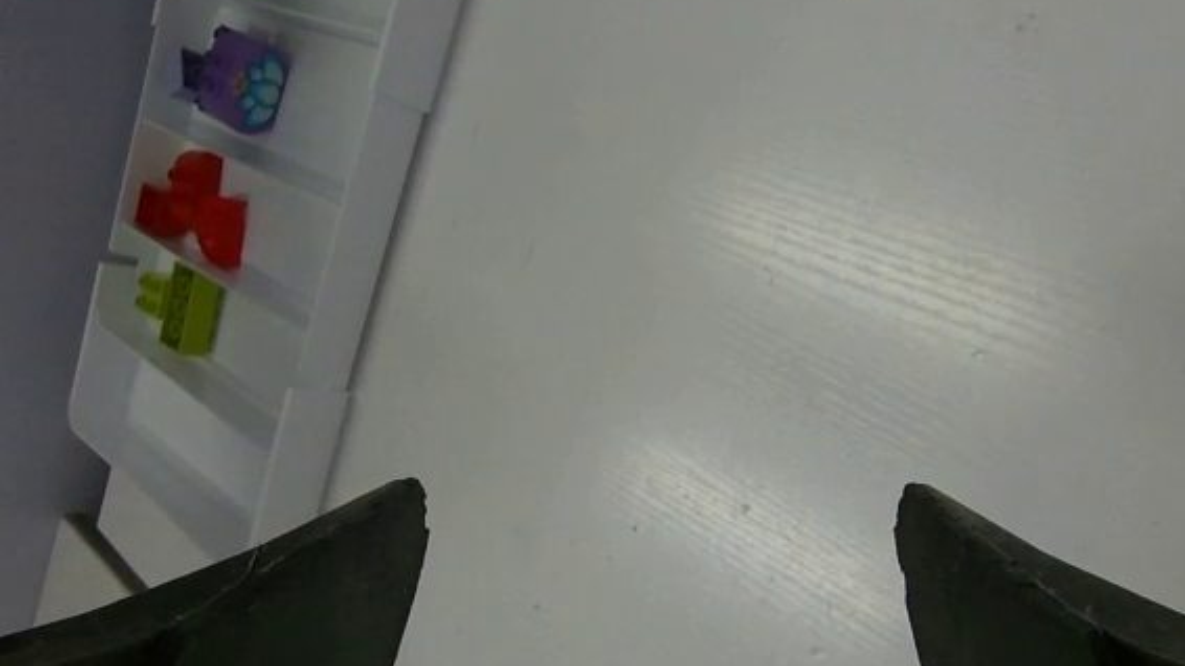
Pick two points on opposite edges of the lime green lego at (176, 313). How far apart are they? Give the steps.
Physical size ≈ 5.8 cm
Edge pixels: (169, 347), (186, 269)
Size in pixels = √((186 − 169)² + (347 − 269)²) = 80 px
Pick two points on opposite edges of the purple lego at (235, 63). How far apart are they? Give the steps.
Physical size ≈ 5.9 cm
Edge pixels: (217, 117), (246, 34)
Size in pixels = √((246 − 217)² + (117 − 34)²) = 88 px
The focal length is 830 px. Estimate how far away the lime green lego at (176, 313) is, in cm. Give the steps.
Depth = focal length × physical size ÷ size in pixels = 830 × 5.8 ÷ 80 = 60.2 cm
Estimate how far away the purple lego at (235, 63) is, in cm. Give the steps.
Depth = focal length × physical size ÷ size in pixels = 830 × 5.9 ÷ 88 = 55.6 cm
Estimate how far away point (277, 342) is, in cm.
56.5
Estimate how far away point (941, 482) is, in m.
0.335
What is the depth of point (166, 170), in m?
0.623
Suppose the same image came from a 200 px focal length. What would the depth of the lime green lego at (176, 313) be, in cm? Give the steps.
Depth = focal length × physical size ÷ size in pixels = 200 × 5.8 ÷ 80 = 14.5 cm
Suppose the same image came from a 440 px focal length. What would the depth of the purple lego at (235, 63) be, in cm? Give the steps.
Depth = focal length × physical size ÷ size in pixels = 440 × 5.9 ÷ 88 = 29.5 cm
